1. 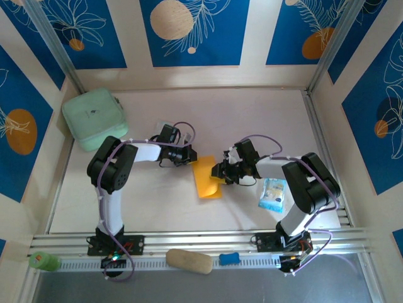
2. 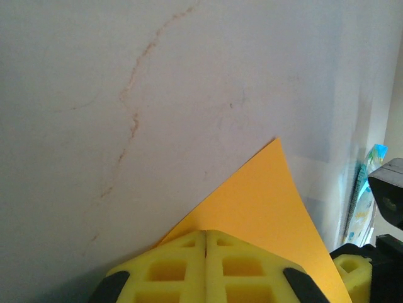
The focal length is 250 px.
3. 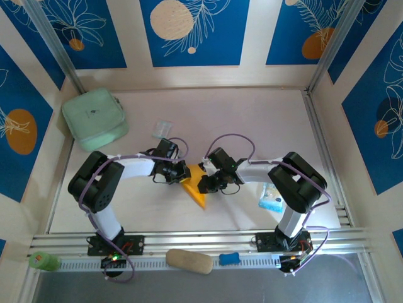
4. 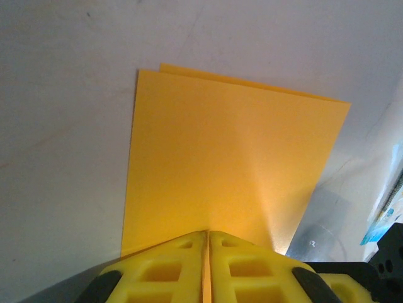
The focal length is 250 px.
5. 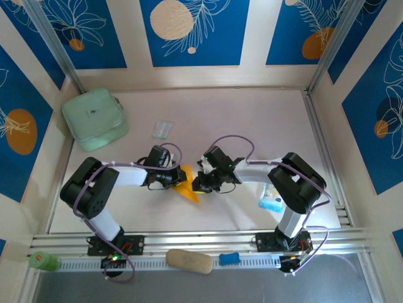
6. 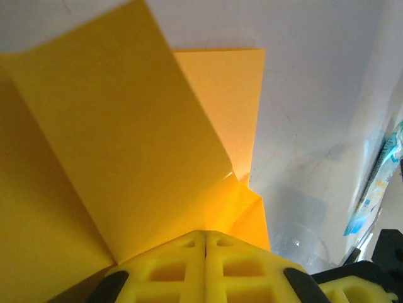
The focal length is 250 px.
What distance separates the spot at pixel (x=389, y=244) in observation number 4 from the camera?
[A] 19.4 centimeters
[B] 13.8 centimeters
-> [B]
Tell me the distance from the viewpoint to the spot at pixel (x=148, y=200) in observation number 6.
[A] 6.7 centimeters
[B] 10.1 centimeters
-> [A]
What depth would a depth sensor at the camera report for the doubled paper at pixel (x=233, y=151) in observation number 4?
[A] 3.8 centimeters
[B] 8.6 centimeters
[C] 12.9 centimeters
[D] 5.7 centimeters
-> [B]
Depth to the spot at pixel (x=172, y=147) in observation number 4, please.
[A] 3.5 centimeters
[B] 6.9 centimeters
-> [B]
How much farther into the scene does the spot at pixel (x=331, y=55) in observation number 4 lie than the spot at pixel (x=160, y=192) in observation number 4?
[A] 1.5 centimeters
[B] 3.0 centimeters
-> [B]
